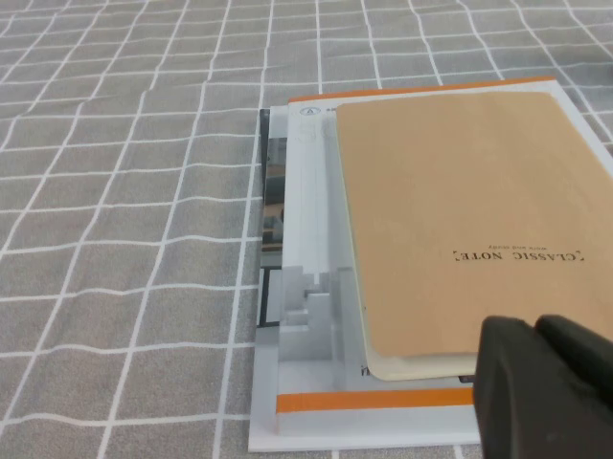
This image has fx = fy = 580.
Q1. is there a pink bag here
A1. no

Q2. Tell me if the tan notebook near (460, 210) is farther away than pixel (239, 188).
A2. no

